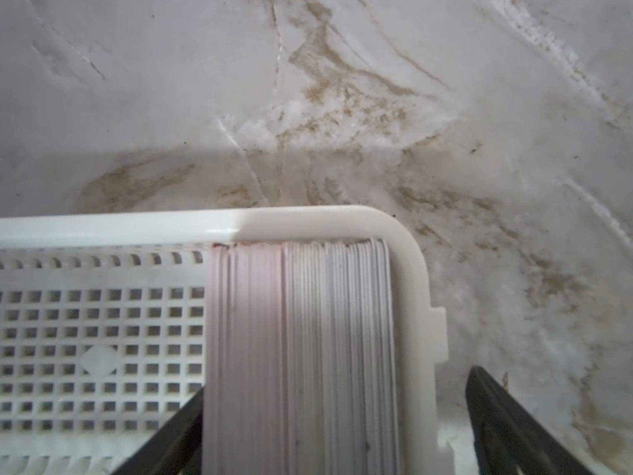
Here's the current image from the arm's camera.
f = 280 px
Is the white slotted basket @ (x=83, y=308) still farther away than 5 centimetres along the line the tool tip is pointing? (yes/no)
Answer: no
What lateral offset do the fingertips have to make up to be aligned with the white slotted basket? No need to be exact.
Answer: left by 12 centimetres
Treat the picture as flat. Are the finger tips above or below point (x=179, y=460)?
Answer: above
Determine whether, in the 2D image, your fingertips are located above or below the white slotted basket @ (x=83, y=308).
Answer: below
